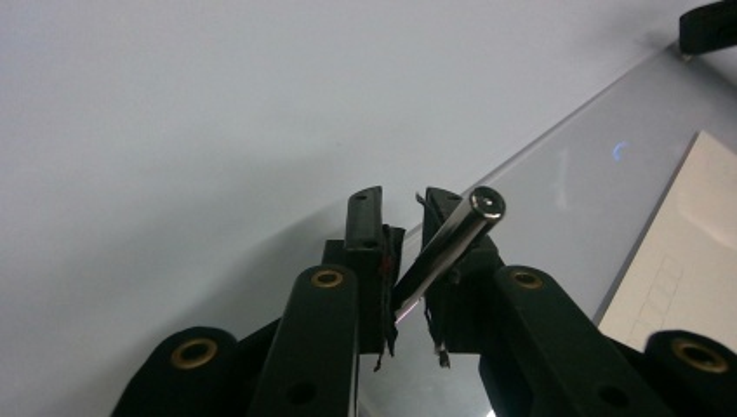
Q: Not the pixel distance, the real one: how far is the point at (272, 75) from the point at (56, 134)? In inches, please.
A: 3.0in
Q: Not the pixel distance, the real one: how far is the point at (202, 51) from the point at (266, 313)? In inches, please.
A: 4.4in
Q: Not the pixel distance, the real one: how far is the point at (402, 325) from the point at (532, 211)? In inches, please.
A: 3.1in
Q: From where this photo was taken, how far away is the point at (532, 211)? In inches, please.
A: 6.1in
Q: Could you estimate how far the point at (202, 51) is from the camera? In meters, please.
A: 0.153m
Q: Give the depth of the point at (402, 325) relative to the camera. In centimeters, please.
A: 11.6cm
